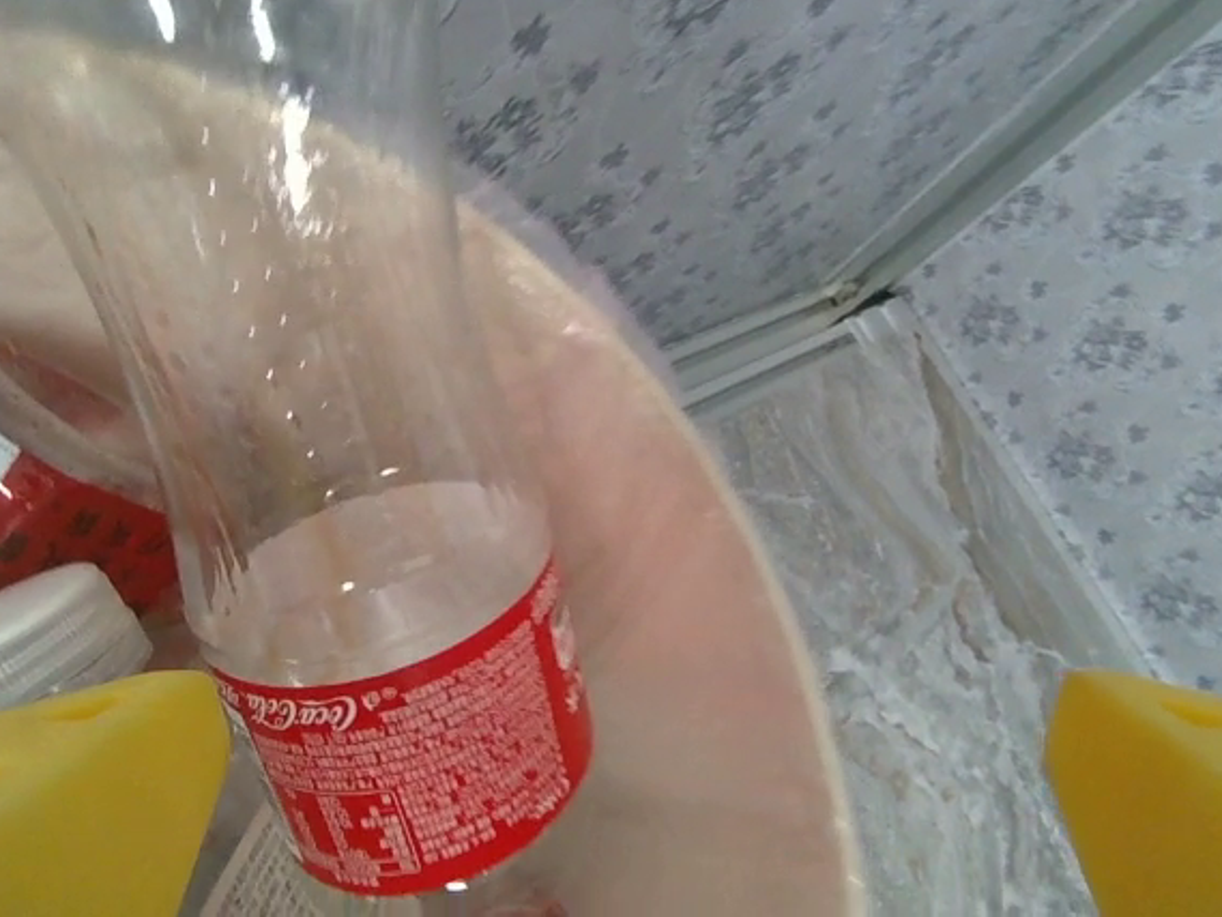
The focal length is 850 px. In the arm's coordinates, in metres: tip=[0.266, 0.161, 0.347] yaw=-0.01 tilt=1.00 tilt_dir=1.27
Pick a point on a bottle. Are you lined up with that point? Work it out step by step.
Bottle: pixel (387, 683)
Spot straight below the gripper: (514, 758)
Gap right in the picture ≈ -0.021 m
Gap up in the picture ≈ 0.009 m
Picture right, in the arm's axes = (cos(yaw), sin(yaw)) = (cos(-0.01), sin(-0.01)) = (1.000, -0.010)
Picture up, in the arm's axes = (-sin(yaw), cos(yaw)) = (0.010, 1.000)
Move = gap right * picture right + gap up * picture up = -0.021 * (1.000, -0.010) + 0.009 * (0.010, 1.000) = (-0.021, 0.009) m
Target = tip + move = (0.266, 0.161) + (-0.021, 0.009) = (0.245, 0.170) m
Length of the move = sqrt((-0.021)^2 + 0.009^2) = 0.023 m
Lined up (within 0.02 m)? 0.023 >= 0.02, so no
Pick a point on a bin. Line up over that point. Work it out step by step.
Bin: pixel (720, 598)
Spot straight below the gripper: (514, 758)
Gap right in the picture ≈ 0.038 m
Gap up in the picture ≈ 0.029 m
Picture right, in the arm's axes = (cos(yaw), sin(yaw)) = (cos(-0.01), sin(-0.01)) = (1.000, -0.010)
Picture up, in the arm's axes = (-sin(yaw), cos(yaw)) = (0.010, 1.000)
Move = gap right * picture right + gap up * picture up = 0.038 * (1.000, -0.010) + 0.029 * (0.010, 1.000) = (0.038, 0.029) m
Target = tip + move = (0.266, 0.161) + (0.038, 0.029) = (0.304, 0.190) m
Length of the move = sqrt(0.038^2 + 0.029^2) = 0.048 m
Lined up to begin with (within 0.02 m)? 0.048 >= 0.02, so no
